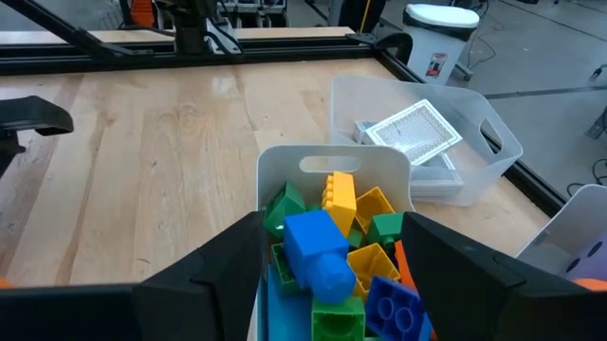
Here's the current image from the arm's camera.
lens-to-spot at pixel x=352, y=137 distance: 0.41 meters
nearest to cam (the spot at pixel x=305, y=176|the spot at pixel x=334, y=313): The spot at pixel x=334, y=313
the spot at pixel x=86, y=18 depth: 2.46 meters
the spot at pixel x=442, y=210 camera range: 0.34 meters
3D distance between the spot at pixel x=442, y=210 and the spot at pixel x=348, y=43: 0.45 meters
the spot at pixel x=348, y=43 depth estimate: 0.65 meters
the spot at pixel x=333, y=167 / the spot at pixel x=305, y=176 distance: 0.03 meters
